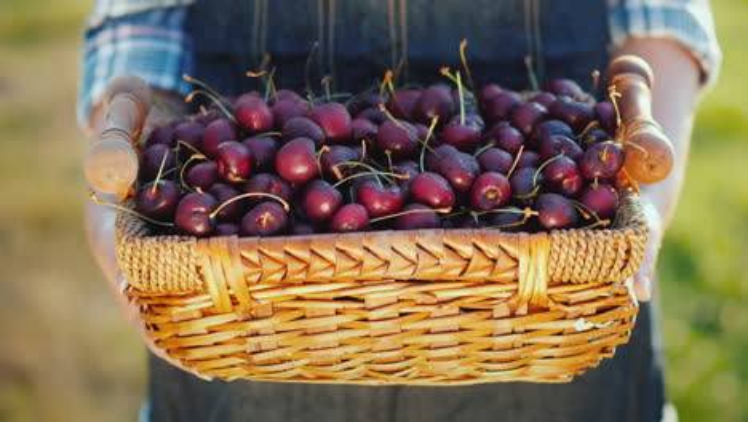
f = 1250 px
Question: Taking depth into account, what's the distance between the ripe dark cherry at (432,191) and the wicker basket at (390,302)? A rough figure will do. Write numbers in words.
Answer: Seven centimetres.

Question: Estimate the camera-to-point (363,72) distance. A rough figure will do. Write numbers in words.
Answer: Ninety-two centimetres.

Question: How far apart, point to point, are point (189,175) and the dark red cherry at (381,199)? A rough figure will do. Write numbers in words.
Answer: Twelve centimetres.

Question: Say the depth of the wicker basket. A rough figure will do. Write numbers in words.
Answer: Seventy centimetres.

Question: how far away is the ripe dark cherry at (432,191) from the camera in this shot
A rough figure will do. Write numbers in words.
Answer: Seventy-three centimetres.

